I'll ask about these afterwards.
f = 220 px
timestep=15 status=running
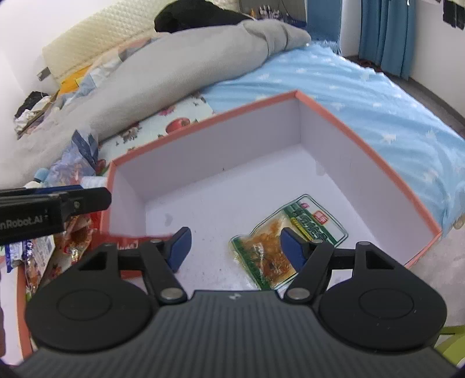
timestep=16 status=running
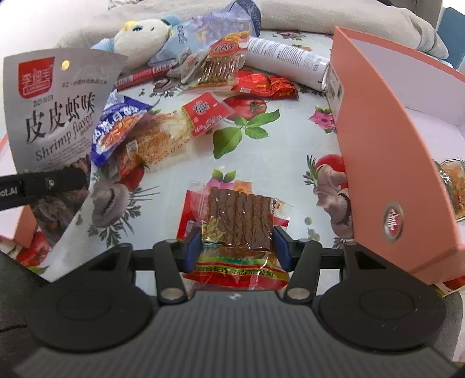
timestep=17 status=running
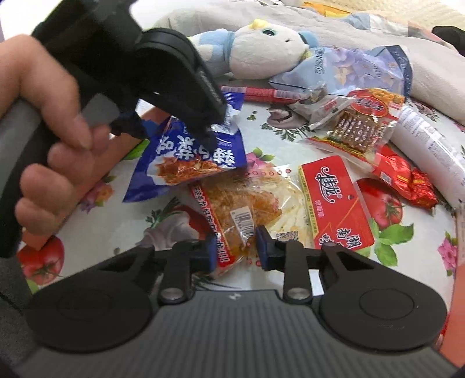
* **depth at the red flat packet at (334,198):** 0.178 metres
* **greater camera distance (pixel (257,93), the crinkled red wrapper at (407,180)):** pixel (257,93)
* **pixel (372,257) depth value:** 0.152 metres
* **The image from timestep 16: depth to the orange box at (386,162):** 0.128 metres
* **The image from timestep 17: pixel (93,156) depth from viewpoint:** 0.107 metres
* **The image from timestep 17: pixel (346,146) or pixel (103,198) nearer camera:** pixel (103,198)
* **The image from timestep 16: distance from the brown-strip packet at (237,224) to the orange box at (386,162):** 0.117 metres
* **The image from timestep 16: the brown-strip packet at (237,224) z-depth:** 0.142 metres
